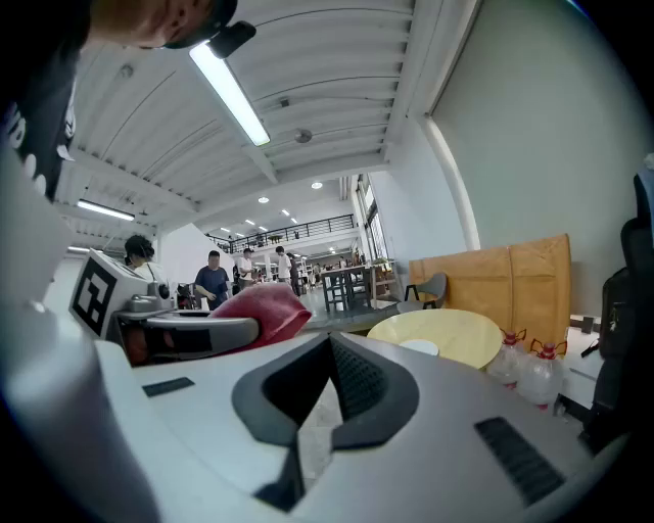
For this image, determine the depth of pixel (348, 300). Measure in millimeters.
3055 millimeters

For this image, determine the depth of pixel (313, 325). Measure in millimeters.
2427 millimeters

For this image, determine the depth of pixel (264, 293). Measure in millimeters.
156 millimeters

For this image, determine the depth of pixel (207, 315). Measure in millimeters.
140 millimeters

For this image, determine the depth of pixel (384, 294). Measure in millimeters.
3647 millimeters

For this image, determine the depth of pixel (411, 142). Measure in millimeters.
1559 millimeters

